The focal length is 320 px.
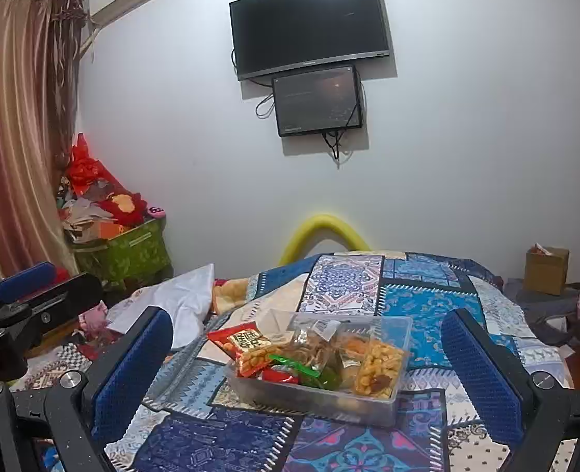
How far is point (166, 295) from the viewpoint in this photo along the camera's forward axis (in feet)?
3.590

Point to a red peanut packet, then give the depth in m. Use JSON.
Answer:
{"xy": [248, 345], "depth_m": 0.461}

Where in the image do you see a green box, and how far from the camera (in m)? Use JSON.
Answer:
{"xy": [122, 253], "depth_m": 1.546}

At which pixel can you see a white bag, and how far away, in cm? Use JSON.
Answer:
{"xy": [174, 294], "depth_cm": 108.7}

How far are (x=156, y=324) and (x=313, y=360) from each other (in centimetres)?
33.1

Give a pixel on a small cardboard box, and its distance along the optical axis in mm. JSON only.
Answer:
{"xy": [546, 268], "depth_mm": 1028}

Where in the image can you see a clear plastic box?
(320, 398)

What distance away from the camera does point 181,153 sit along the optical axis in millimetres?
1711

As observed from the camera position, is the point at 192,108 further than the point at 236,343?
Yes

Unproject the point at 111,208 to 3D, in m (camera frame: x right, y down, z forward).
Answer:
(-1.007, -0.143, 1.608)

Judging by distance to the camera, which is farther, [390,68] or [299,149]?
[299,149]

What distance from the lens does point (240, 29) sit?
1.306m

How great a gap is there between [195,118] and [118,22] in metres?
1.008

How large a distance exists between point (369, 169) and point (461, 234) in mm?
551

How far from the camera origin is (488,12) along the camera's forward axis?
3.285 feet

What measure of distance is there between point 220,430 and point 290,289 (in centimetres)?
39.4

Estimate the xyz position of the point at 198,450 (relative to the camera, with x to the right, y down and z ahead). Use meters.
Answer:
(-0.129, 0.295, 0.358)

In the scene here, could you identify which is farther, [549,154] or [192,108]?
[192,108]

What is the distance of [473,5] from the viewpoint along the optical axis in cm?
101.4

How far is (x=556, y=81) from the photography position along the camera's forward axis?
3.260ft

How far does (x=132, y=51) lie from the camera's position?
5.249 ft

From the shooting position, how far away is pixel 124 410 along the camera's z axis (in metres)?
0.077
